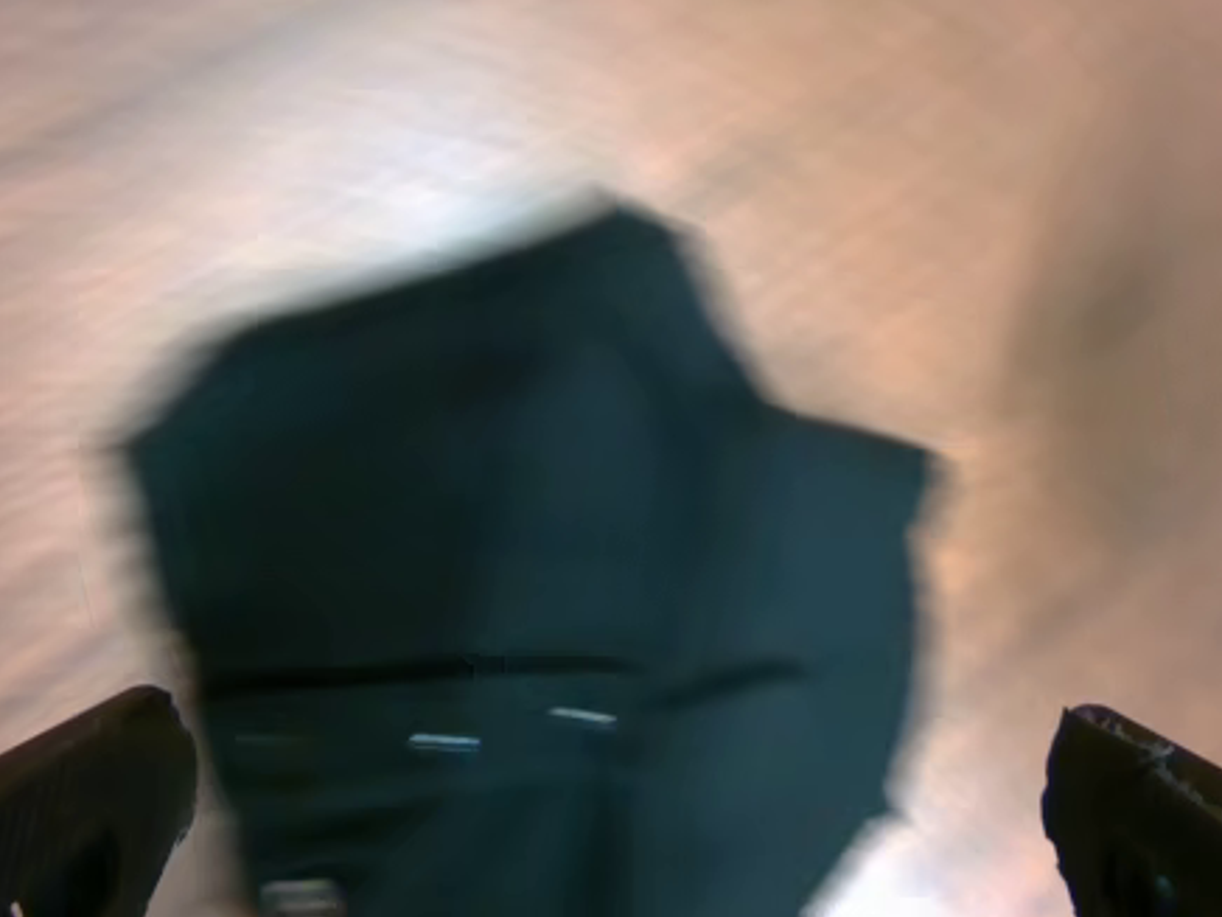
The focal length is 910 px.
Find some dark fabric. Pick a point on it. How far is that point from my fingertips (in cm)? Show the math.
Where the fingertips would meet: pixel (611, 739), depth ≈ 9.5 cm
Dark fabric: pixel (514, 542), depth ≈ 27.8 cm
Forward = object depth - fingertip depth = 27.8 - 9.5 = 18.3 cm
Right of the fingertips ≈ -3.2 cm
Down from the fingertips ≈ 0.5 cm
Distance = sqrt(forward^2 + right^2 + down^2) = sqrt(18.3^2 + (-3.2)^2 + 0.5^2) = 18.6 cm
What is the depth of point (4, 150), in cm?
24.5
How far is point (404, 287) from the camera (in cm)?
27.0
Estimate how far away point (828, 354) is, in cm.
30.0
